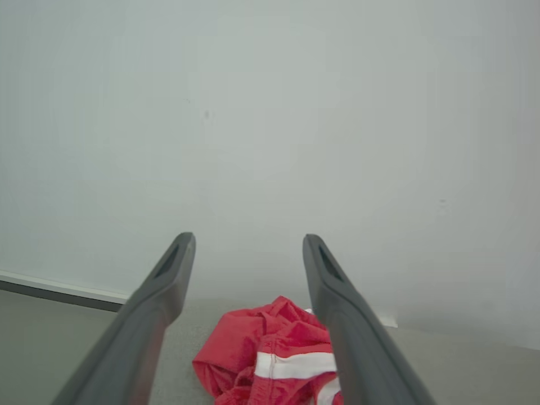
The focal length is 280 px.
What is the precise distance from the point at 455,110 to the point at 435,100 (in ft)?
0.142

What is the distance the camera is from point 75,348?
0.637 metres

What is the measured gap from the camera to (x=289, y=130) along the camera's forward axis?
537mm

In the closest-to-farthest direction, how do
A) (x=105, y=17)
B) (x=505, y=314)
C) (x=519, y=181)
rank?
(x=105, y=17)
(x=519, y=181)
(x=505, y=314)

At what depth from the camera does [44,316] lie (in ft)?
2.251

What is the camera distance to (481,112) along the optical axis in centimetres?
51.4

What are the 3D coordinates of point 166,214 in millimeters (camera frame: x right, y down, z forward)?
(-236, 27, 614)

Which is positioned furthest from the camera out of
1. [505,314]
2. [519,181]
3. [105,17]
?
[505,314]

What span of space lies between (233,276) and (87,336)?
0.431m

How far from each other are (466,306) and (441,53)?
584 mm

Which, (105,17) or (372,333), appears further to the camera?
(105,17)

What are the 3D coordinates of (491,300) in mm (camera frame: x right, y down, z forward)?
(542, 239, 673)

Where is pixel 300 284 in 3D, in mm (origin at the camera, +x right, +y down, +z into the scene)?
(75, 203, 678)

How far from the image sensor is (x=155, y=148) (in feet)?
1.825

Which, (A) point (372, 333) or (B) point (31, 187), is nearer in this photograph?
(A) point (372, 333)

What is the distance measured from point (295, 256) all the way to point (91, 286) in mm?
559

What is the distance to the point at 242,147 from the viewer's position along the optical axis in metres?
0.552

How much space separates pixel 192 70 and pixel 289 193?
0.959 ft

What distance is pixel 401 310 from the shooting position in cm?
70.5

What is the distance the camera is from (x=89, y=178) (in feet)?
1.910

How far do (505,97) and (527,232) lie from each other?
30.1 centimetres

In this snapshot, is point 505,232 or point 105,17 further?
point 505,232

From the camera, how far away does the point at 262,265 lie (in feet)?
2.170
